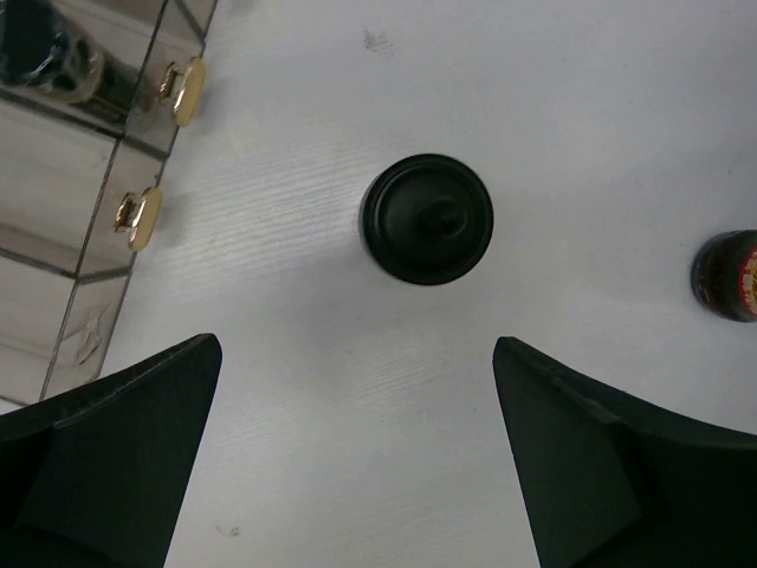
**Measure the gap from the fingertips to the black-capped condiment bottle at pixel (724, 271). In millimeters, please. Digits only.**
291

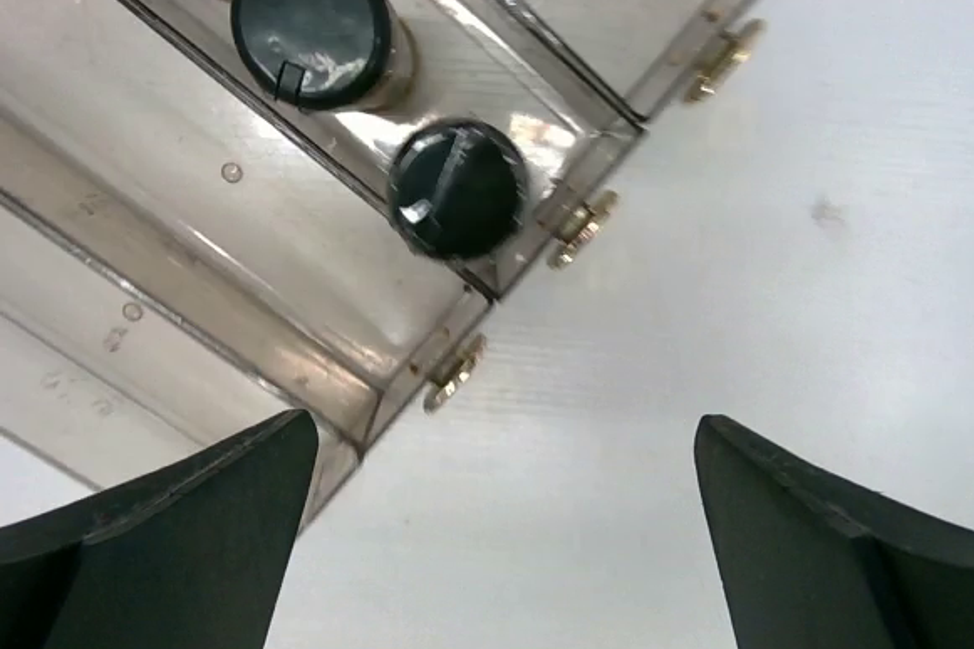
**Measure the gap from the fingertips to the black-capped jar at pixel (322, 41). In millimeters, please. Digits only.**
110

